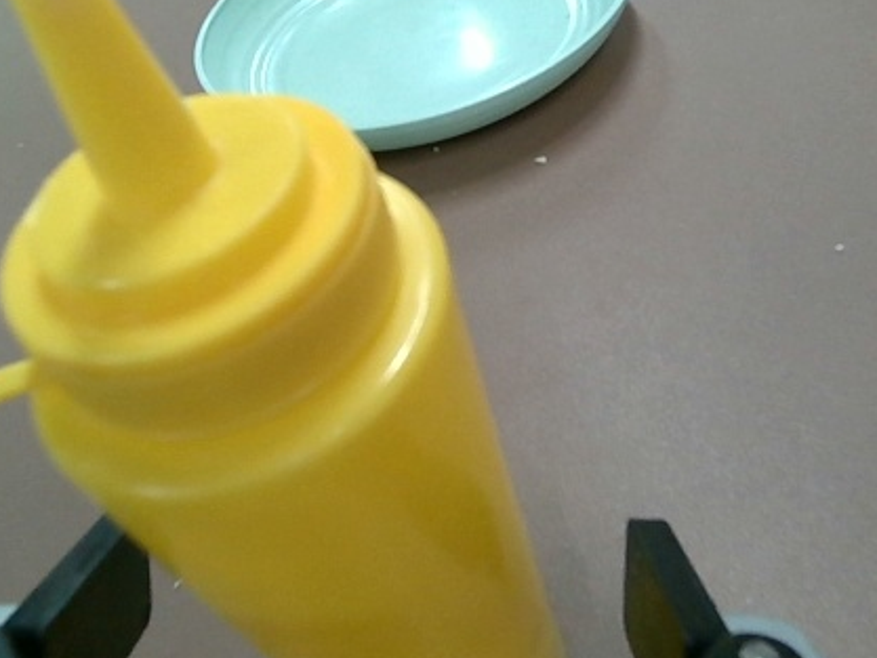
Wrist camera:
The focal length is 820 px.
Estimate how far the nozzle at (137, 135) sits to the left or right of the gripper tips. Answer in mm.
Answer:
Left 16 mm.
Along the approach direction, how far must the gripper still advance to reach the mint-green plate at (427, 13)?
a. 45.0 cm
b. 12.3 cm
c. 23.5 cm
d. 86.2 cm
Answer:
c
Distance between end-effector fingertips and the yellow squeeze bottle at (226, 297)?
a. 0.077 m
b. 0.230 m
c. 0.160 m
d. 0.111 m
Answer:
d
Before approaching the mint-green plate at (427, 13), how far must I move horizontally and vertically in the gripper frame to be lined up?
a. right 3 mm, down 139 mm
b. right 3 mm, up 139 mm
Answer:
b
